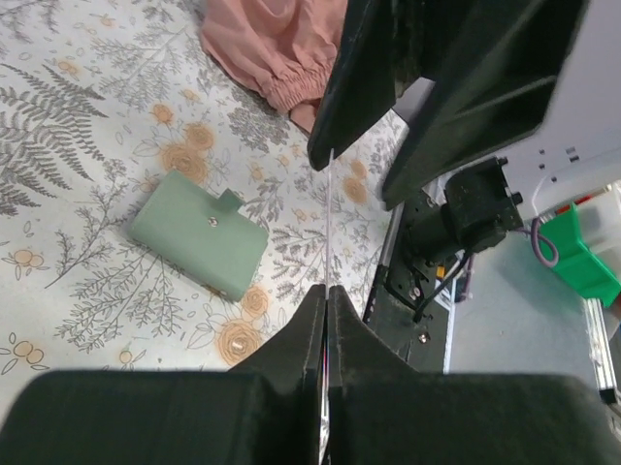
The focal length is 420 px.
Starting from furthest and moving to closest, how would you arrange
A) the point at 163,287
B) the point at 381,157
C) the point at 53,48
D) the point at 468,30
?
1. the point at 381,157
2. the point at 53,48
3. the point at 163,287
4. the point at 468,30

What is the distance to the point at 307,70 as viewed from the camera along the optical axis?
1.622 feet

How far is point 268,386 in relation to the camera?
1.56 inches

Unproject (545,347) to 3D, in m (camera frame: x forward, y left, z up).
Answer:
(0.653, -0.384, -0.188)

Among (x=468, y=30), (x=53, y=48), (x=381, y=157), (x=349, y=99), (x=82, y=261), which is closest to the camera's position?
(x=468, y=30)

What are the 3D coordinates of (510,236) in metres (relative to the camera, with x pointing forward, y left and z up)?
(0.756, -0.374, -0.008)

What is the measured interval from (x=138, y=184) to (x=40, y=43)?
0.144 meters

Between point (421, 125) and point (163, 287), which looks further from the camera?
point (163, 287)

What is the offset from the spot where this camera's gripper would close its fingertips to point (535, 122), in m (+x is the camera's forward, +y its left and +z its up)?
(0.014, -0.084, 0.065)

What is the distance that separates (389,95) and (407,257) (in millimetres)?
358

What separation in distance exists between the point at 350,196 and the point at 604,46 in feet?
1.392

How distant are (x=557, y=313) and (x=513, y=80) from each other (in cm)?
72.6

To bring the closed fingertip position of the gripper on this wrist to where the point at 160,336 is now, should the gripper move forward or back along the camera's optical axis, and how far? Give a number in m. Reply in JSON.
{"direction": "forward", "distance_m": 0.163}

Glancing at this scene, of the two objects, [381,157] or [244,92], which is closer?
[244,92]

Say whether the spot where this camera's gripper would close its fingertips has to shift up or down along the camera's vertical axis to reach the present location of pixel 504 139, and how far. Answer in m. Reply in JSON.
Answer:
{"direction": "up", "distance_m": 0.058}

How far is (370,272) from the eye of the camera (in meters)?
0.479

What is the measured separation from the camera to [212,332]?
336 mm

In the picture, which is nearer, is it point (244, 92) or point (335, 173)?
point (244, 92)

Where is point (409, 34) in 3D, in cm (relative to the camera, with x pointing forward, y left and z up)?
(16.6, -4.0, 8.0)

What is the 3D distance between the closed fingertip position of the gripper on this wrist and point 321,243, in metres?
0.304

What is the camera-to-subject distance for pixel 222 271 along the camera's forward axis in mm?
346

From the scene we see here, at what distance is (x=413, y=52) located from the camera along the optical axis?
6.85 inches

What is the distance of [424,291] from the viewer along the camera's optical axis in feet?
1.651

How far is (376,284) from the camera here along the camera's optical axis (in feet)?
1.549

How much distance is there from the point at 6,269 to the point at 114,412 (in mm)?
301

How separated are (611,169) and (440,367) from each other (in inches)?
10.73

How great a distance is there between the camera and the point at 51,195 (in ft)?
1.021
